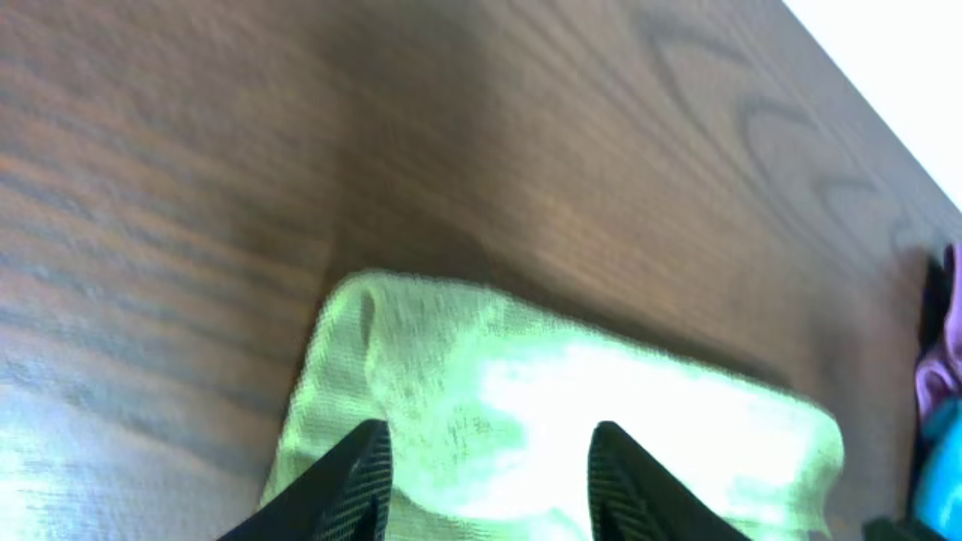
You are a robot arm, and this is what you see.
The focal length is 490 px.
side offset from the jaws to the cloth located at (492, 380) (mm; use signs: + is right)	3
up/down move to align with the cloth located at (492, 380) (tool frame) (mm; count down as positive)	44
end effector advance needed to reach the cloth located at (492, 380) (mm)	75
